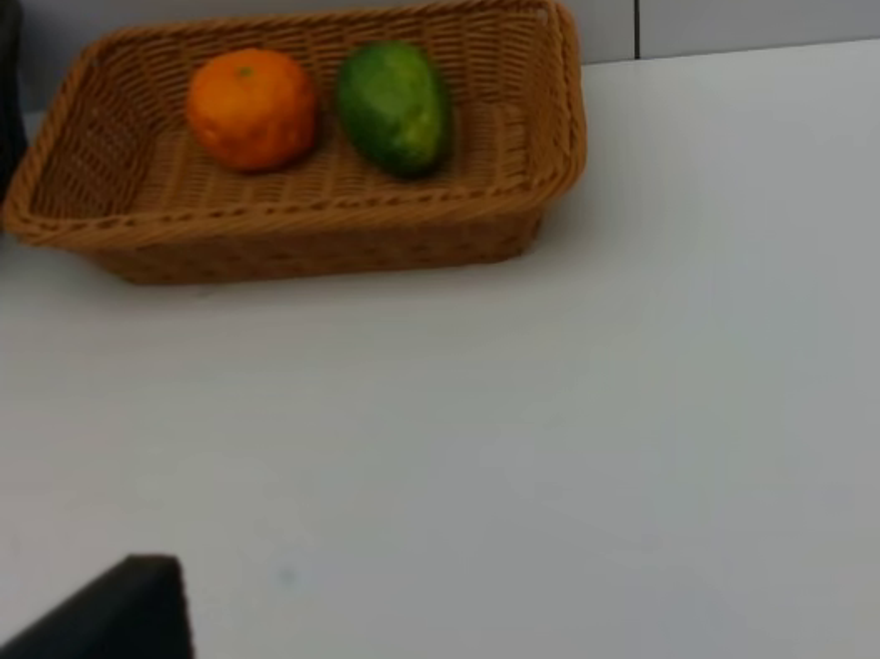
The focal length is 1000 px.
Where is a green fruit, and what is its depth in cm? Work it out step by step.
Position in the image: (394, 104)
Edges: (380, 43), (407, 177)
Span in pixels = sqrt((407 - 380)**2 + (177 - 43)**2) = 137 px
Actual span ~ 7.8 cm
Depth = focal length * actual span / span in pixels = 1000 * 7.8 / 137 = 56.9 cm
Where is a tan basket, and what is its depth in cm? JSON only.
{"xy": [301, 244], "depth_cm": 50.2}
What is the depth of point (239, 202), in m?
0.590
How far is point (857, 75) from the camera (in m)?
0.630
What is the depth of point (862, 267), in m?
0.514
